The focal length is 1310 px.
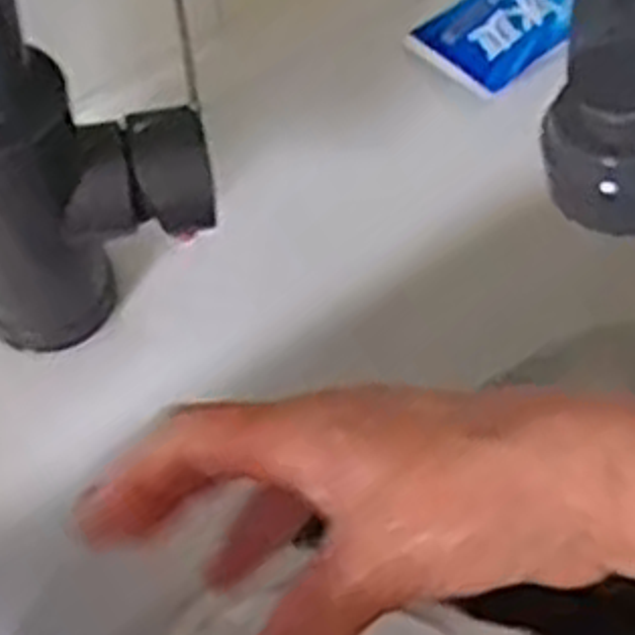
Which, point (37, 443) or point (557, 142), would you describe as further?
point (37, 443)

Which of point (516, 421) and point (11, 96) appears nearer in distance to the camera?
point (516, 421)

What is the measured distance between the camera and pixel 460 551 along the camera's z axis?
1.080 feet

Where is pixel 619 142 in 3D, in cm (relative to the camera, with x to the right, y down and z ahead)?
(8.4, -4.8, 36.9)

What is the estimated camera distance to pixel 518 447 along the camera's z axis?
325 mm

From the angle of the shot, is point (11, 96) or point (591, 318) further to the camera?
point (591, 318)

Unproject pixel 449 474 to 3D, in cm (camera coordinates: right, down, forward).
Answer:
(3.3, 3.9, 32.7)

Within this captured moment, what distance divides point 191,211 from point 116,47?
119 mm

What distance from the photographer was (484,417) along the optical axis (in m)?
0.33

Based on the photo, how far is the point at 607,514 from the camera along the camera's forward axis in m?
0.32

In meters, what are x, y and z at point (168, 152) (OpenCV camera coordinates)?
(-0.048, -0.053, 0.424)

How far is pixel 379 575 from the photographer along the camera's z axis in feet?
1.08

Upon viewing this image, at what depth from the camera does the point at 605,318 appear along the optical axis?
601mm

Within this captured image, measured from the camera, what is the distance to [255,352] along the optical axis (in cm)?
50.2

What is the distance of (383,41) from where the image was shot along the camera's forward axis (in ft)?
1.82

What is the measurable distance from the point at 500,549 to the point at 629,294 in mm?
288

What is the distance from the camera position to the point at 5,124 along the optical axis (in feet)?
1.27

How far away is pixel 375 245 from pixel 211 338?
74 millimetres

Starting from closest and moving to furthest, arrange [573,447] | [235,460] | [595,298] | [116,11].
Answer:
[573,447], [235,460], [116,11], [595,298]

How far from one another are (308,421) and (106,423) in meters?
0.18

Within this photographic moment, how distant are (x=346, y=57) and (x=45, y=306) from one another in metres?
0.18

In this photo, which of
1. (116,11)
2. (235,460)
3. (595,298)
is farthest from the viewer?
(595,298)

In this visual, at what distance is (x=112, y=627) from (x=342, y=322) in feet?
0.50
